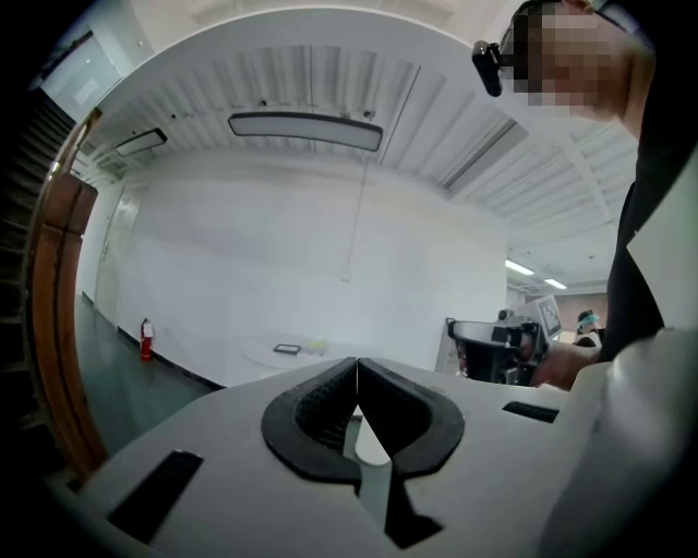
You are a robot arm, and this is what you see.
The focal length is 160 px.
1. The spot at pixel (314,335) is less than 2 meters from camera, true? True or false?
true
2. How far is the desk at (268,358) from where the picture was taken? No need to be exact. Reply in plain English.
The desk at (268,358) is at a depth of 0.8 meters.
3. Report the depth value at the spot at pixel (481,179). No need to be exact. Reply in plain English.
Relative to the camera, the spot at pixel (481,179) sits at a depth of 1.2 meters.
